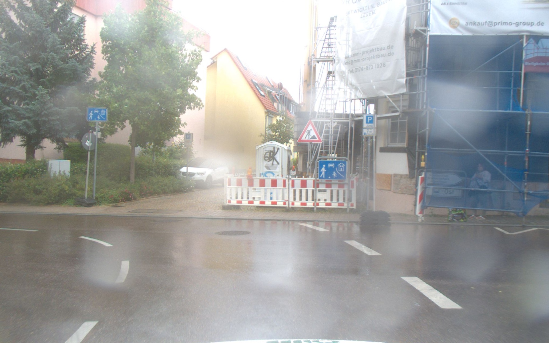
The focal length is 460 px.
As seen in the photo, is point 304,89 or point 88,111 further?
point 304,89

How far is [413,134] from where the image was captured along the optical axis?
14.4 metres

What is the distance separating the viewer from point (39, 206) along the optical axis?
52.0ft

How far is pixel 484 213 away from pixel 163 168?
1594cm

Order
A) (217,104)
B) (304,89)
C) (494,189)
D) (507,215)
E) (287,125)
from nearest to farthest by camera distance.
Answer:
(494,189), (507,215), (304,89), (287,125), (217,104)

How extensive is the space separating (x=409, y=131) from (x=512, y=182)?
11.5ft

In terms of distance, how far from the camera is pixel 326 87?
1569cm

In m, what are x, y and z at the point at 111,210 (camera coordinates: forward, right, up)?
(15.18, -5.50, -1.31)

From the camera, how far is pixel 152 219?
43.6ft

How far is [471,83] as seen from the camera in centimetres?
1408

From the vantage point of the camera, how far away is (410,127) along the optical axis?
1467cm

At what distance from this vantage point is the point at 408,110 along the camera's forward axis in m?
13.7

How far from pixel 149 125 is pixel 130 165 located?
2.88 m

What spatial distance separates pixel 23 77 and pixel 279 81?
123ft

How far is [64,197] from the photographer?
1651 cm

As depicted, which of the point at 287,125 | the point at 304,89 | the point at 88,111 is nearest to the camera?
the point at 88,111

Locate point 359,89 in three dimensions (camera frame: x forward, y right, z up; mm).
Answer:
(14941, 2611, 2459)

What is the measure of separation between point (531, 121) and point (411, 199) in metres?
3.97

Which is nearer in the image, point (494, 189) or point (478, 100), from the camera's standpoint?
point (494, 189)

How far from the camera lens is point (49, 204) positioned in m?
16.2

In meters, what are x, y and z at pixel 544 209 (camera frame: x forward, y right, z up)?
(13.71, 7.89, -1.14)

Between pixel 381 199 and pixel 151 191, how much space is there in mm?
9533

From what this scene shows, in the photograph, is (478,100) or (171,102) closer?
(478,100)
